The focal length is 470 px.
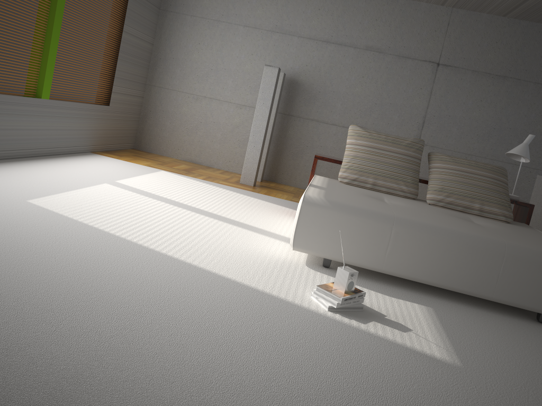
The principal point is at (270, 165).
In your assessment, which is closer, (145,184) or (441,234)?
(441,234)

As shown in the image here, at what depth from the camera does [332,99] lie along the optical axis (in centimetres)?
725

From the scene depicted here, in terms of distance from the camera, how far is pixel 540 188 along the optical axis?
5870 millimetres

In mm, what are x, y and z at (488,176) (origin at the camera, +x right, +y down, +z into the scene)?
(2106, 109, 4525)

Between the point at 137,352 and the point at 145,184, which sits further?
the point at 145,184

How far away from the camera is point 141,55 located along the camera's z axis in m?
7.26

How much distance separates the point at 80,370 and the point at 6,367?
24cm

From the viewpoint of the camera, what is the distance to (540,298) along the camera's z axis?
3210 millimetres

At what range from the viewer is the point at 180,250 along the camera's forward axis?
3167 mm

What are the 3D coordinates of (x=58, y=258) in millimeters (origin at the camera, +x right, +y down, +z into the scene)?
(-1176, 516, 2590)

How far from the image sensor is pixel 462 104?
6.98 m

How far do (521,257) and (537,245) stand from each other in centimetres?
30

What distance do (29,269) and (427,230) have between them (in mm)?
2508

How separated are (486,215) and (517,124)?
320 centimetres

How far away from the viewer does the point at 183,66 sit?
757 cm

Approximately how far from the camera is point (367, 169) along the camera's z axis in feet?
15.1

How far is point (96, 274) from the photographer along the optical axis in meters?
2.50

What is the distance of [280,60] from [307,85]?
0.58m

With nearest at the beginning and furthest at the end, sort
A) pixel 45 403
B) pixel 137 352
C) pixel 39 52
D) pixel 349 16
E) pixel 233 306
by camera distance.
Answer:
pixel 45 403
pixel 137 352
pixel 233 306
pixel 39 52
pixel 349 16

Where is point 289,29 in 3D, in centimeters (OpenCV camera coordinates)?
(28, -211, 727)

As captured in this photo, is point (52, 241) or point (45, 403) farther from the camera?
point (52, 241)

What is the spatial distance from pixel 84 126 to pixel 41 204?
281 cm

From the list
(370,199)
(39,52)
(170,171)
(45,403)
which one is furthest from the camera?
(170,171)
